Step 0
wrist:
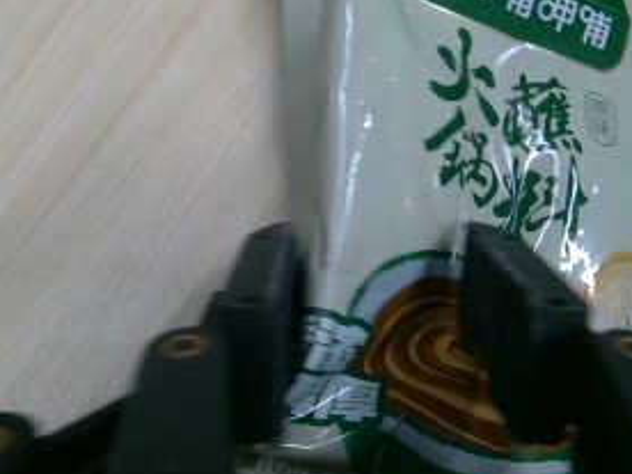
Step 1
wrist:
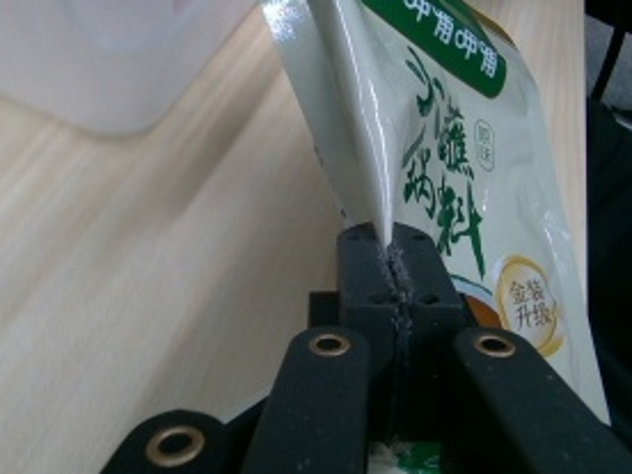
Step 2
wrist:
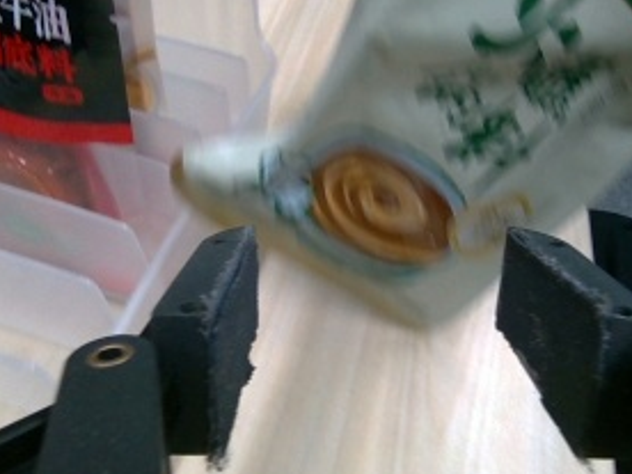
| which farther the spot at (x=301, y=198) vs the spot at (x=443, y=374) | the spot at (x=443, y=374) |
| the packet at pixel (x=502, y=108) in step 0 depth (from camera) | 4.4 inches |
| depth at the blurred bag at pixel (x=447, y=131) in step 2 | 6.2 inches |
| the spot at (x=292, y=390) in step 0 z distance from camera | 3.5 inches |
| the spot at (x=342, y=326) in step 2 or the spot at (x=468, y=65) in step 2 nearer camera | the spot at (x=468, y=65) in step 2 |
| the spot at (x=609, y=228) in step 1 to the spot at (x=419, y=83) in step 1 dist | 10.3 inches |
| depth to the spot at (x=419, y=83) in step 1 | 5.1 inches |
